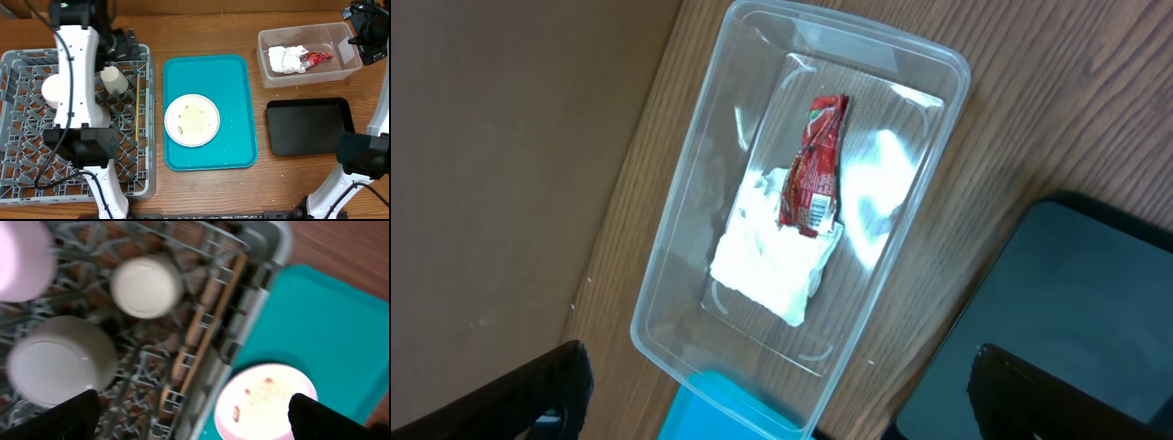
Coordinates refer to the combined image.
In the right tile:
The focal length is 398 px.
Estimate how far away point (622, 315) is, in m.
0.503
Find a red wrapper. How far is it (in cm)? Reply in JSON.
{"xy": [816, 165], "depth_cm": 34.9}
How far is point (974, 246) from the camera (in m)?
0.340
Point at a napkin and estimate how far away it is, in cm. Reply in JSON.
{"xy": [771, 255], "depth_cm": 38.6}
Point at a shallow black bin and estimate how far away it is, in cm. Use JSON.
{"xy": [1076, 319], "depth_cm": 31.4}
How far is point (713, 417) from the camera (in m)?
0.457
